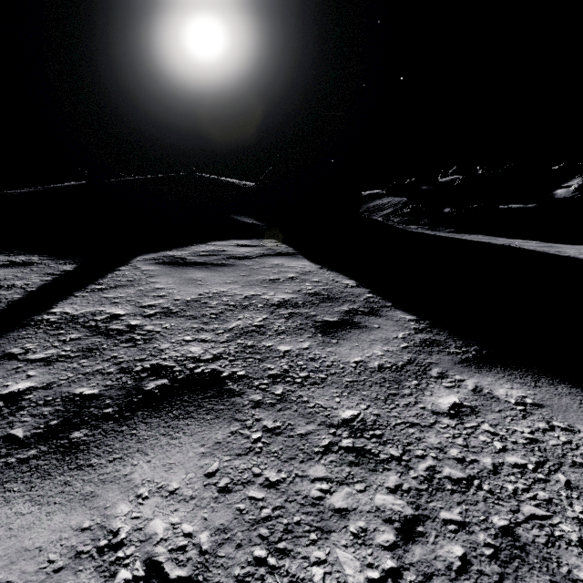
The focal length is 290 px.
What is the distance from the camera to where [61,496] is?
104 cm

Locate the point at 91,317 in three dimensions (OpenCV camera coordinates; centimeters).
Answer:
(-169, 22, 247)

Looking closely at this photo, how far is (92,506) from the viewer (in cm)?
101

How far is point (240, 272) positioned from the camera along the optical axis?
4.00 metres

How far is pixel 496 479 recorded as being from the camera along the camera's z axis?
114 centimetres

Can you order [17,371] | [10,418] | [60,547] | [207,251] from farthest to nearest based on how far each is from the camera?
[207,251] → [17,371] → [10,418] → [60,547]

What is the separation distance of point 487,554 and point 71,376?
6.80 feet

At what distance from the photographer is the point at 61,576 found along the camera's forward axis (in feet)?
2.72

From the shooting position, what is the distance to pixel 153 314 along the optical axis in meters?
2.57

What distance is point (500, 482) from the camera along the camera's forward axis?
3.72 feet

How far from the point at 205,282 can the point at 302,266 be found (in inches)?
62.4

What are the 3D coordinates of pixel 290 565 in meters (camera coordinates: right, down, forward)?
(0.00, 0.81, 0.87)

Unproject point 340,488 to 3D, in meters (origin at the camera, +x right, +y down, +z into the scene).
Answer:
(0.18, 0.74, 1.10)

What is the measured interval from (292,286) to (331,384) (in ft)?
6.21

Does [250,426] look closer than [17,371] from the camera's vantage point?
Yes

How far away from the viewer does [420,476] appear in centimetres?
115

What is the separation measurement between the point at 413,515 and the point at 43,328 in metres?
2.69

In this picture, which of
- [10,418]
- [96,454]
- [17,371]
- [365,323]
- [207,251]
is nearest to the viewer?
[96,454]

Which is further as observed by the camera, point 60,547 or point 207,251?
point 207,251

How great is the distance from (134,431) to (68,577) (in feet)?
1.78

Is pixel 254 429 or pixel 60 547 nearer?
pixel 60 547

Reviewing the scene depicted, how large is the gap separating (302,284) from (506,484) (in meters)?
2.67

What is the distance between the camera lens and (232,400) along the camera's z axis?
1.55 metres
